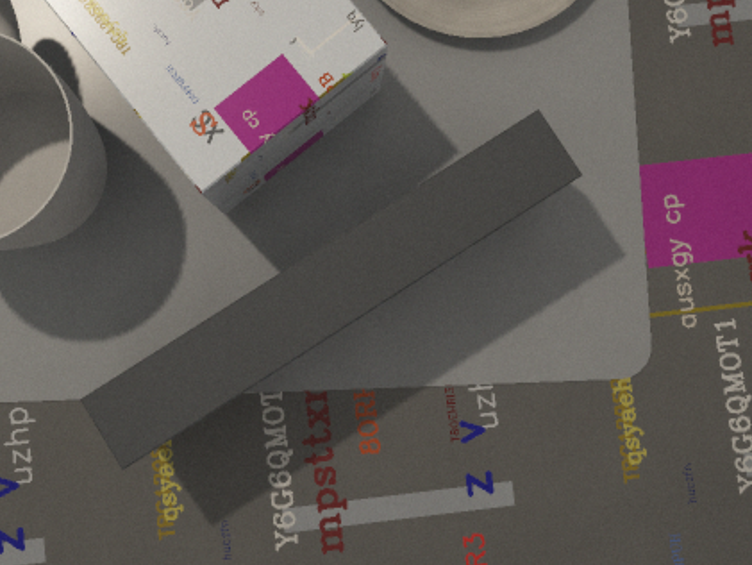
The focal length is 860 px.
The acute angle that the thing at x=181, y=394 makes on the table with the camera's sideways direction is 33°.
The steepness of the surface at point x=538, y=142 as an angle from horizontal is 0°.
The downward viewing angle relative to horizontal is 87°.
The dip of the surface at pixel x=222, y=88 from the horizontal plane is 0°.
